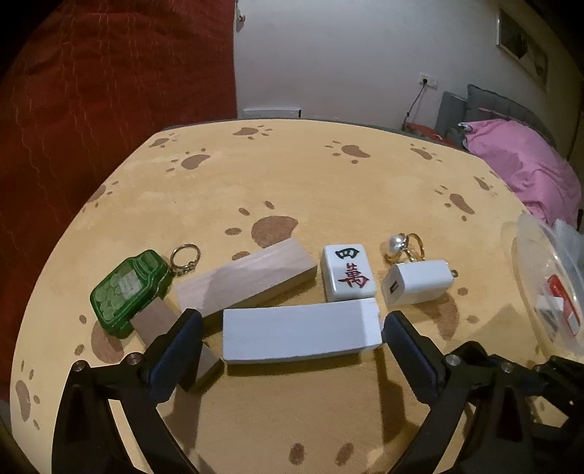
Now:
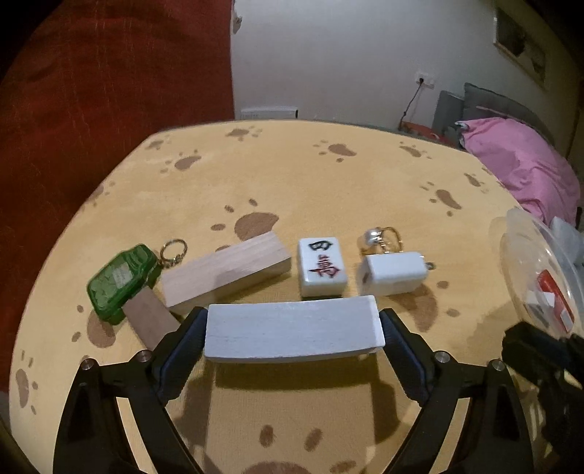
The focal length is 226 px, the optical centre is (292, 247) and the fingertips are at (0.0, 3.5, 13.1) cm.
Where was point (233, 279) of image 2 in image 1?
[258, 290]
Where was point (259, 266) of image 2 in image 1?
[284, 276]
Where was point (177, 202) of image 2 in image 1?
[186, 204]
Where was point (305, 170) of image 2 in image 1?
[320, 172]
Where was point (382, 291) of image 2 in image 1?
[409, 299]
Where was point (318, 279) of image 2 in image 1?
[348, 290]
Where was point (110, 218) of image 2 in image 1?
[113, 220]
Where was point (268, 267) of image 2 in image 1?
[294, 277]
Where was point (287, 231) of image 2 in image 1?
[306, 237]
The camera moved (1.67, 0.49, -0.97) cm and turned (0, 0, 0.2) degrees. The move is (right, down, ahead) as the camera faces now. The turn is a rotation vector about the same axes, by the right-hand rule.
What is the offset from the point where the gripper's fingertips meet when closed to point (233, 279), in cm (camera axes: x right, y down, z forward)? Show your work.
In image 1: (258, 290)
Lens distortion: small
With the camera's turn undone = (258, 290) rotated by (0, 0, -0.2) degrees = (258, 290)
Shift in x = 258 - 233 = 25 px
Pixels from centre = 258 - 292 = -34 px
Depth = (focal length * move right - pixels from centre * move ahead) / shift = (226 * 1.67 - (-34) * (-0.97)) / 25 = (377.42 - 32.98) / 25 = 344.44 / 25 = 13.8 cm
Right of the camera ~ -3.8 cm
Down from the camera ~ 2.0 cm
Offset = (right, down, depth) - fingertips = (-3.8, 2.0, 13.8) - (0.0, 3.5, 13.1) = (-3.8, -1.5, 0.7) cm
Between the fingers? maybe
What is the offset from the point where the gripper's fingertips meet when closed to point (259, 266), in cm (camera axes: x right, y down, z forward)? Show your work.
In image 1: (284, 276)
Lens distortion: small
With the camera's turn undone = (284, 276) rotated by (0, 0, -0.2) degrees = (284, 276)
Shift in x = 284 - 259 = 25 px
Pixels from centre = 284 - 292 = -8 px
Depth = (focal length * move right - pixels from centre * move ahead) / shift = (226 * 1.67 - (-8) * (-0.97)) / 25 = (377.42 - 7.76) / 25 = 369.66 / 25 = 14.8 cm
Right of the camera = (x - centre x) * depth / focal length = (259 - 292) * 14.8 / 226 = -2.2 cm
Down from the camera = (y - centre y) * depth / focal length = (266 - 247) * 14.8 / 226 = 1.2 cm
Offset = (right, down, depth) - fingertips = (-2.2, 1.2, 14.8) - (0.0, 3.5, 13.1) = (-2.2, -2.3, 1.7) cm
Between the fingers? no
